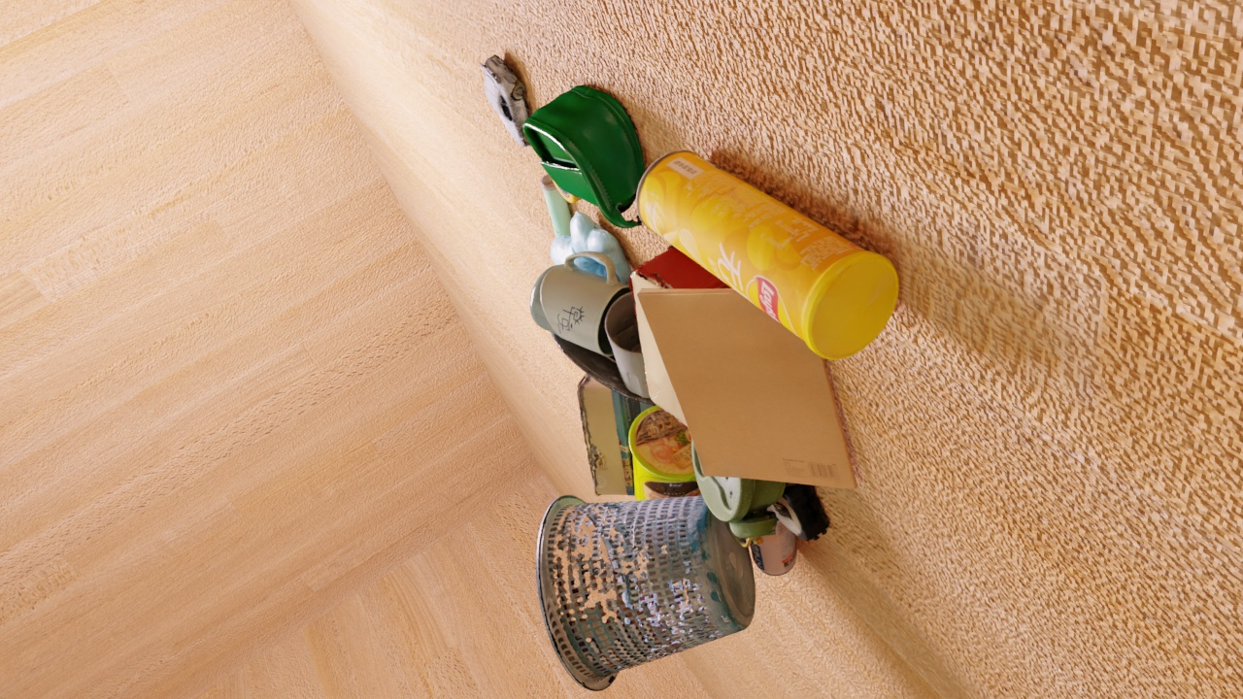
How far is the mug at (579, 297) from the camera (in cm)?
102.2
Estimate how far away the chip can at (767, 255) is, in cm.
61.7
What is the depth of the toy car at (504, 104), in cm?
103.9
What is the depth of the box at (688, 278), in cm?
83.0
